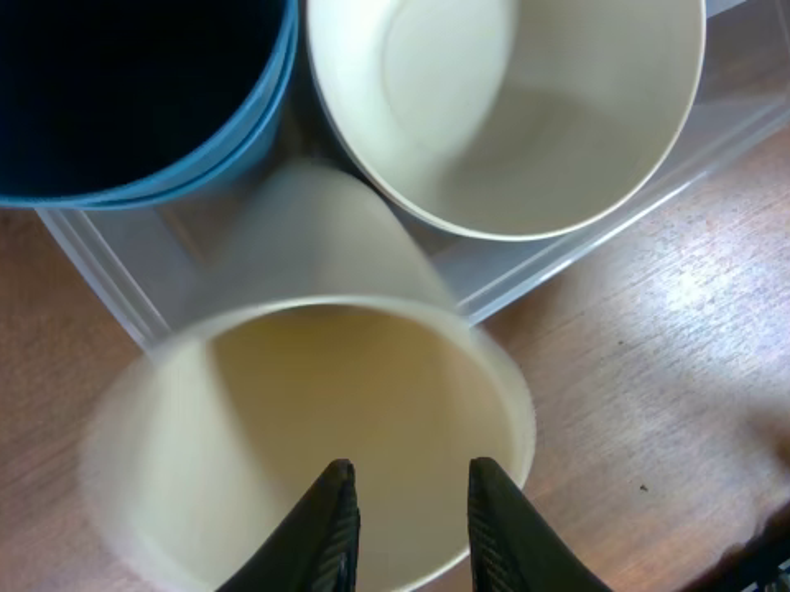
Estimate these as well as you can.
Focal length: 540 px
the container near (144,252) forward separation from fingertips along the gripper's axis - 7.7 inches
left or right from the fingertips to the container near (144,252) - left
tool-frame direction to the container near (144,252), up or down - down
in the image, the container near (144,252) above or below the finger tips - above
